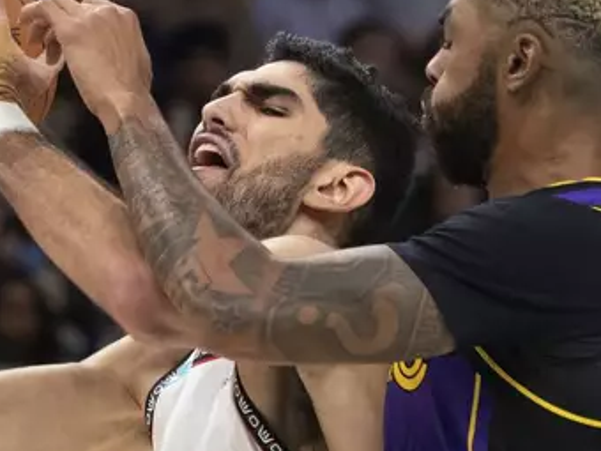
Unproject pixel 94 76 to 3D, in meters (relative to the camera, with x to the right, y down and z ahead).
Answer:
(-0.35, -0.25, 6.26)

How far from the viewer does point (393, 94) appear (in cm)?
790

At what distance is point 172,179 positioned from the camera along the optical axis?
597cm

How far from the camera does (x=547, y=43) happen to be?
6270 mm

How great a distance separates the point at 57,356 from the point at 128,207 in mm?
9734

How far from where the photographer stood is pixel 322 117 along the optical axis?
7552 millimetres

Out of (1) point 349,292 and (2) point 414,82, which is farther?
(2) point 414,82

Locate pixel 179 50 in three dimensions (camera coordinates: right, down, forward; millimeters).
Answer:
(-615, -888, 18801)

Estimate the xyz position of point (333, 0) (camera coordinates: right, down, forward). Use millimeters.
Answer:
(179, -1228, 20262)

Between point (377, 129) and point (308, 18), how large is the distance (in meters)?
12.2

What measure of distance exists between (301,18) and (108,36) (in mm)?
13510

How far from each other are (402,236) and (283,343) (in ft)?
36.2

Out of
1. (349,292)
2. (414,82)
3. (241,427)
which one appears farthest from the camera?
(414,82)

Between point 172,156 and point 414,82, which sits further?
point 414,82

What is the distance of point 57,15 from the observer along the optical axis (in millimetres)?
6409

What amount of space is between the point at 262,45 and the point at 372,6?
1.42 meters

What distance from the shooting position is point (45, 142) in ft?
20.5

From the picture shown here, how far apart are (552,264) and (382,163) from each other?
5.68 ft

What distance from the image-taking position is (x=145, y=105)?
20.4ft

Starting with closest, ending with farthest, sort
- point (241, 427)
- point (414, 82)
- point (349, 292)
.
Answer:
point (349, 292)
point (241, 427)
point (414, 82)

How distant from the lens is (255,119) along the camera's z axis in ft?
24.7

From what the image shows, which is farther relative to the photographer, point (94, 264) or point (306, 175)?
point (306, 175)

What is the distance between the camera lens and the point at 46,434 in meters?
8.05
